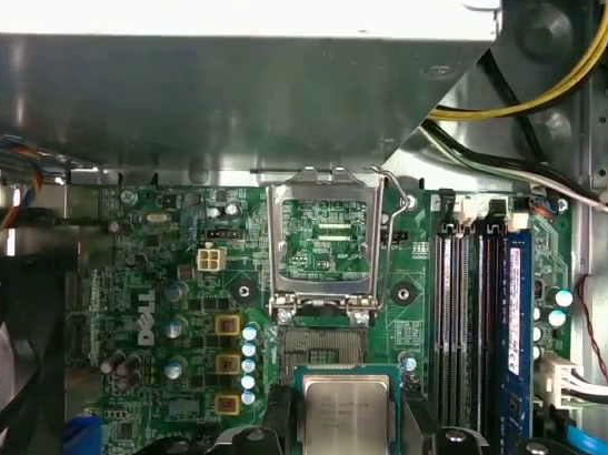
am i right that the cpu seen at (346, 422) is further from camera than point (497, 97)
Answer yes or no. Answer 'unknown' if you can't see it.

no

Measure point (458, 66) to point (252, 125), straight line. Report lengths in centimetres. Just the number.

6.6

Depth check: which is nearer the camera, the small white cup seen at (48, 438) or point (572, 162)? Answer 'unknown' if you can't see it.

unknown

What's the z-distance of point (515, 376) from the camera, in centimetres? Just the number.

18.2

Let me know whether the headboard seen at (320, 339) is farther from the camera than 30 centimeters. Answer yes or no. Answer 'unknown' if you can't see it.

unknown

